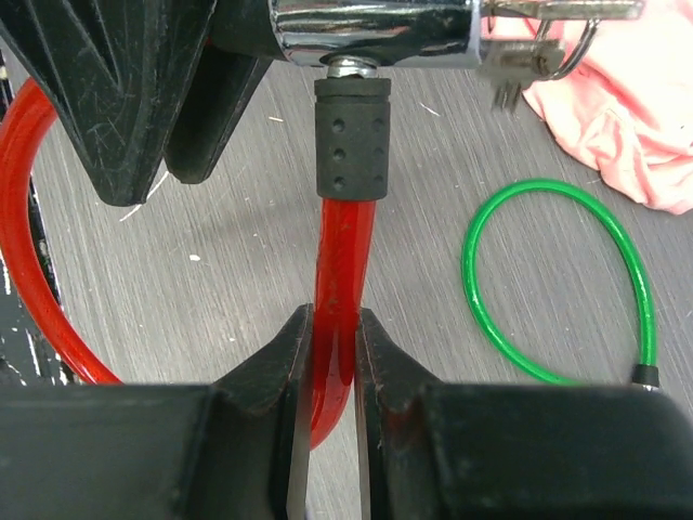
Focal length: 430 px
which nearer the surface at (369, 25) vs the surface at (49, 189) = the surface at (369, 25)
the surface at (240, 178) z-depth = 393 millimeters
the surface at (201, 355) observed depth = 367 millimeters
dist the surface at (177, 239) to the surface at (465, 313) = 273 millimeters
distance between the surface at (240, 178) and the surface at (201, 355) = 163 millimeters
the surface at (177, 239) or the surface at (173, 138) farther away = the surface at (177, 239)
